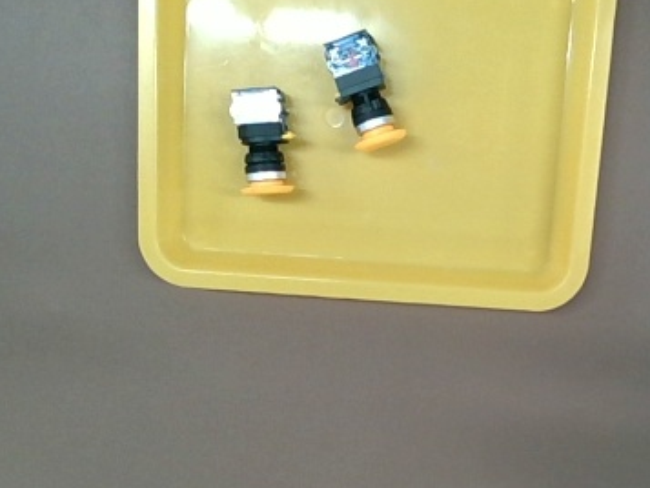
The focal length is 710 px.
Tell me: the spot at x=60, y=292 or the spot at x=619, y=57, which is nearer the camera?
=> spot at x=619, y=57
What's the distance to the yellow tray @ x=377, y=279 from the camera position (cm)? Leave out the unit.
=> 53.2
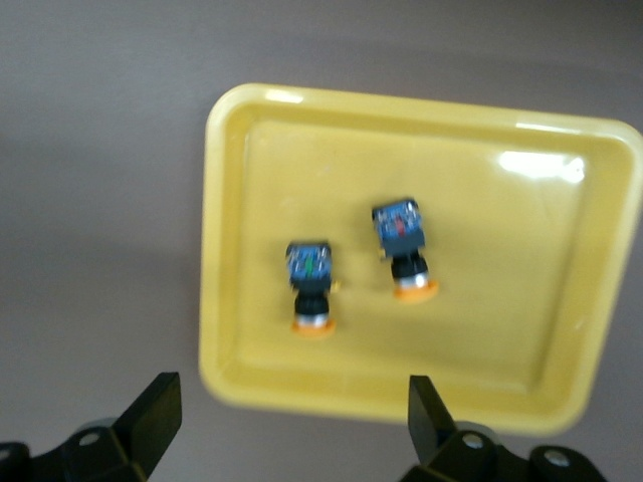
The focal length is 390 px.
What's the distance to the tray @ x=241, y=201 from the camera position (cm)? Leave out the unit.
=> 32.5
